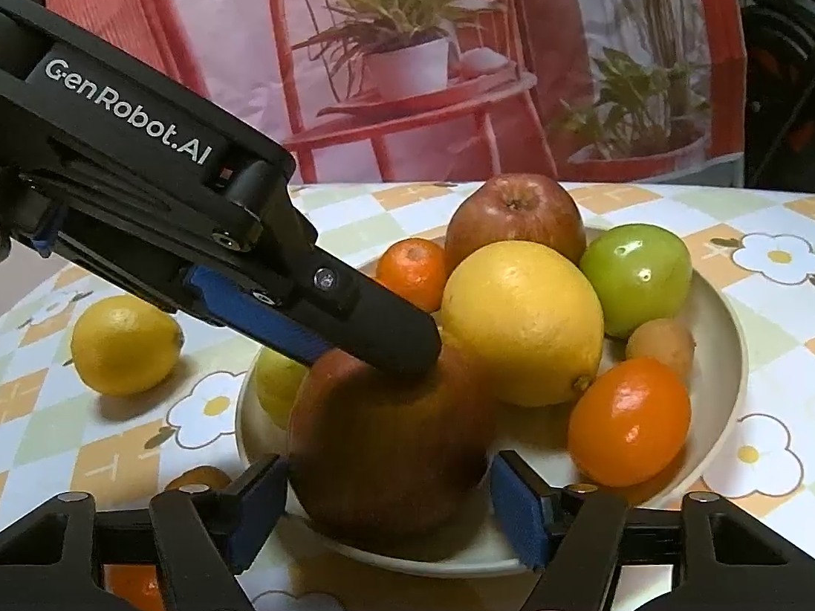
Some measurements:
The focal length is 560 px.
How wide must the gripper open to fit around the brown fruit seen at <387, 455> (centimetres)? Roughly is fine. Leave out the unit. 5
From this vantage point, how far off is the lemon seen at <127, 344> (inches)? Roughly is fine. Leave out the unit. 10
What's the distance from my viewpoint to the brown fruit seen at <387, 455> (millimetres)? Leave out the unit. 124
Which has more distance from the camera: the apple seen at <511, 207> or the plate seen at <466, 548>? apple
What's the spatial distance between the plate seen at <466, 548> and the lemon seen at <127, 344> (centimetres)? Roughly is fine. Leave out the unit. 20
